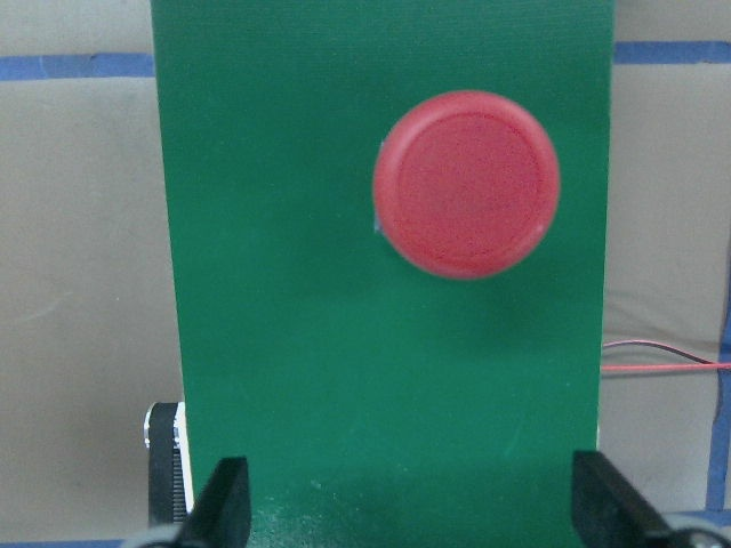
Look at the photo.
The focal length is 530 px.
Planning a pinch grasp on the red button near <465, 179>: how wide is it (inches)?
about 2.4 in
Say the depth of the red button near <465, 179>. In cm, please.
about 16.7 cm
